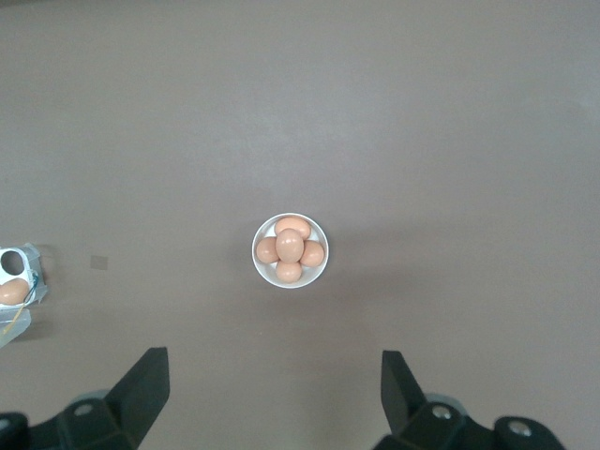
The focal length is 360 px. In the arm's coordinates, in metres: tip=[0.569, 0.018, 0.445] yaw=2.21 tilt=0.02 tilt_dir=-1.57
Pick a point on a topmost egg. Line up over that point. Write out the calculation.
Topmost egg: at (289, 244)
Going straight down, the gripper lands at: (298, 239)
Gap right in the image ≈ -0.013 m
Gap up in the image ≈ -0.005 m
Image right, in the arm's axes = (cos(yaw), sin(yaw)) = (cos(2.21), sin(2.21)) = (-0.597, 0.803)
Image up, in the arm's axes = (-sin(yaw), cos(yaw)) = (-0.803, -0.597)
Move = gap right · image right + gap up · image up = -0.013 · (-0.597, 0.803) + (-0.005) · (-0.803, -0.597) = (0.012, -0.007) m
Goal = tip + move = (0.569, 0.018) + (0.012, -0.007) = (0.581, 0.011) m
Length of the move = √(0.012² + (-0.007)²) = 0.014 m
Already lined up (within 0.02 m)? 0.014 < 0.02, so yes
